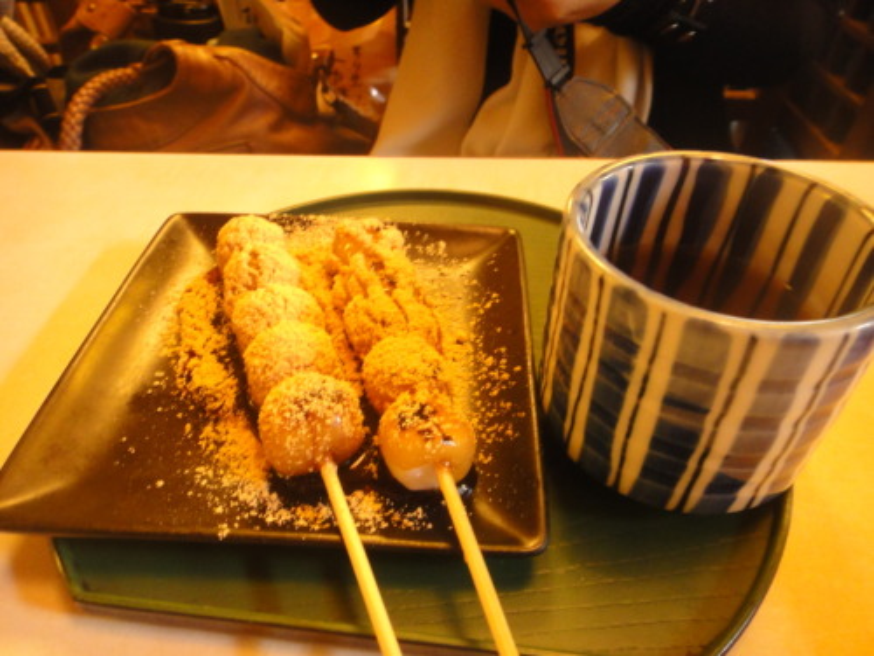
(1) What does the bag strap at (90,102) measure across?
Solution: 2 cm.
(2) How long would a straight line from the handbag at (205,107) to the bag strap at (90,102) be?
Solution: 10 cm.
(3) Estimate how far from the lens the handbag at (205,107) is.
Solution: 82 cm.
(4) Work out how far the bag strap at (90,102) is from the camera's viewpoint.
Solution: 78 cm.
